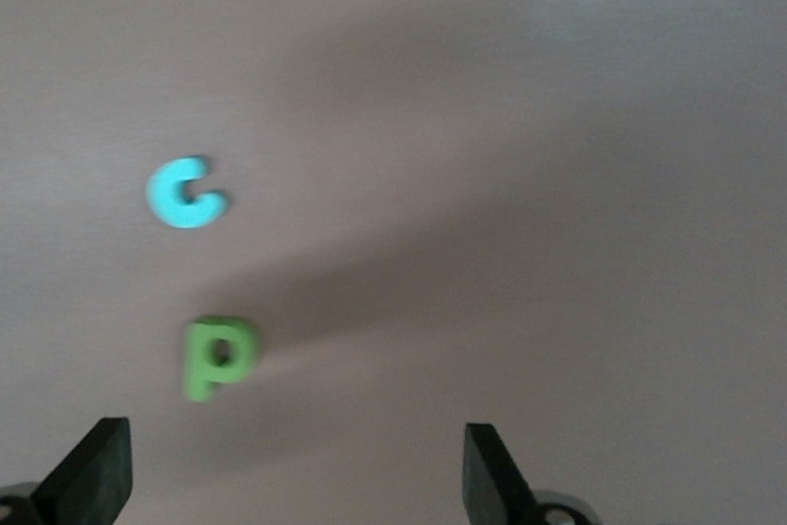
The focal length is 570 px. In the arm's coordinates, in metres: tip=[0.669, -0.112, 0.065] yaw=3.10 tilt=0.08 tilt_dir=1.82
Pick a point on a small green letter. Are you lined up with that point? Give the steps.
Small green letter: at (214, 364)
Where the gripper would land: (304, 356)
Offset right in the image ≈ -0.036 m
Offset up in the image ≈ 0.000 m
Image right, in the arm's axes = (cos(yaw), sin(yaw)) = (cos(3.10), sin(3.10)) = (-0.999, 0.042)
Image up, in the arm's axes = (-sin(yaw), cos(yaw)) = (-0.042, -0.999)
Move = offset right × image right + offset up × image up = -0.036 × (-0.999, 0.042) + 0.000 × (-0.042, -0.999) = (0.036, -0.002) m
Goal = tip + move = (0.669, -0.112) + (0.036, -0.002) = (0.705, -0.114) m
Distance to move = √(0.036² + (-0.002)²) = 0.036 m
Lined up (within 0.02 m)? 0.036 ≥ 0.02, so no
